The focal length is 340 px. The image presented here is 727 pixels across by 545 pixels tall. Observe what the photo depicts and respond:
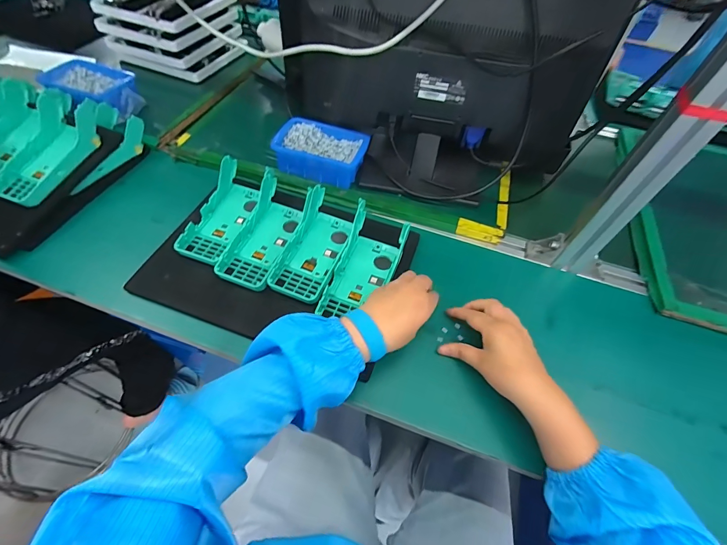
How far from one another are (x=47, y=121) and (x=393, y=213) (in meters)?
0.57

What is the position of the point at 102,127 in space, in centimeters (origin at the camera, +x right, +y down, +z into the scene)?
(-42.4, -23.6, 55.3)

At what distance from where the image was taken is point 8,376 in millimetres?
540

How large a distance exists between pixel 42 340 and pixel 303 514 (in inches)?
20.55

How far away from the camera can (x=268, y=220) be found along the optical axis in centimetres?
52.8

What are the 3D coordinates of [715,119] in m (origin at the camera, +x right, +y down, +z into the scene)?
(0.333, -0.145, 0.322)

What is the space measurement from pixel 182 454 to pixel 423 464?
50.0 cm

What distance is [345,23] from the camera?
1.590ft

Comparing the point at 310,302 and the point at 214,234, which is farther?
the point at 214,234

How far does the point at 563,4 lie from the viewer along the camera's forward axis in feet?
1.38

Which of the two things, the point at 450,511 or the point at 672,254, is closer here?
the point at 450,511

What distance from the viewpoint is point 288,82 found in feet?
2.15

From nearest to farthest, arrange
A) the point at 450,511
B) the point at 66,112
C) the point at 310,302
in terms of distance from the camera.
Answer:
the point at 310,302 → the point at 450,511 → the point at 66,112

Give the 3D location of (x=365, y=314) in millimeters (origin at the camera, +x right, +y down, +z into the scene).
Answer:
(2, 47, 376)

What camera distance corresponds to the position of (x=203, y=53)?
74.6cm

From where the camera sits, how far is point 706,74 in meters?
0.31

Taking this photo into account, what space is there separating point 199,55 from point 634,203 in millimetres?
851

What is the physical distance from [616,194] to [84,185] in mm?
759

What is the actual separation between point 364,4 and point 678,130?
0.41m

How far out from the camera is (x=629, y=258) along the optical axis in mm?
560

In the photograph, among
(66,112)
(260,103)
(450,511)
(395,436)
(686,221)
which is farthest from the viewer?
(686,221)

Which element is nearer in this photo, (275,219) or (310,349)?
(310,349)

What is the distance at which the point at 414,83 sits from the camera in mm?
505
